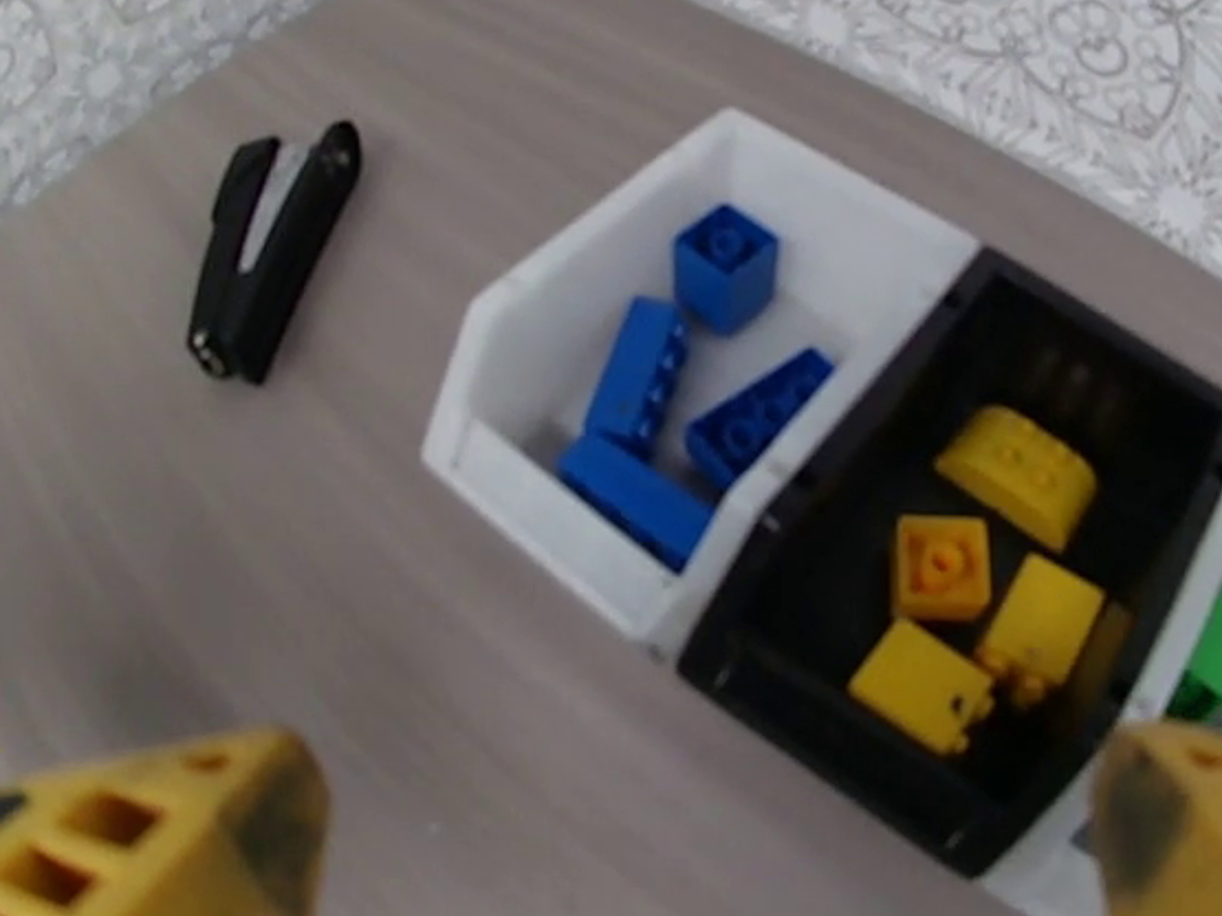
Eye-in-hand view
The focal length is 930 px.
the containers at [573, 533] overall length (cm):
19
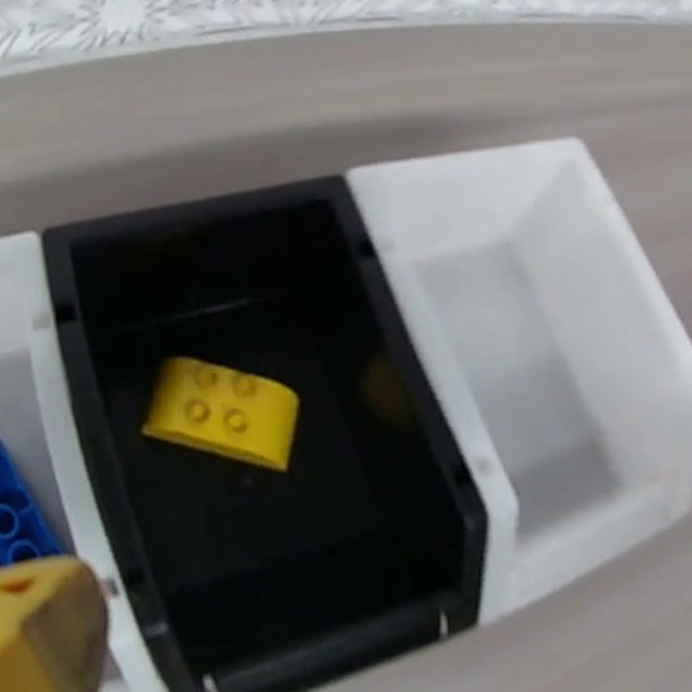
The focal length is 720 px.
the yellow brick at [217, 412] overall length (cm):
6
